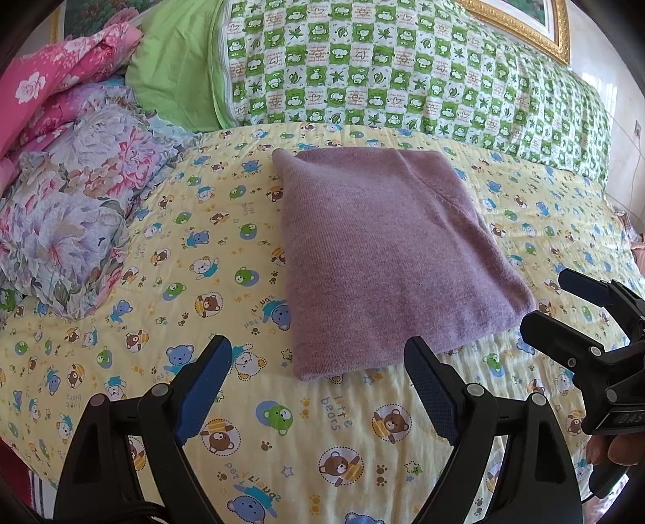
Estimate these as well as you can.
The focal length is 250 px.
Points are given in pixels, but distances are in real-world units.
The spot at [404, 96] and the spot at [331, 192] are 35 centimetres apart.
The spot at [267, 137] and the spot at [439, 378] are 47 centimetres apart.
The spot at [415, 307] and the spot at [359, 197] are 12 centimetres apart.
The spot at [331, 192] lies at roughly 23 centimetres from the camera.
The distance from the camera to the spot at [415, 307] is 18 centimetres.
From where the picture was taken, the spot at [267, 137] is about 42 centimetres away.
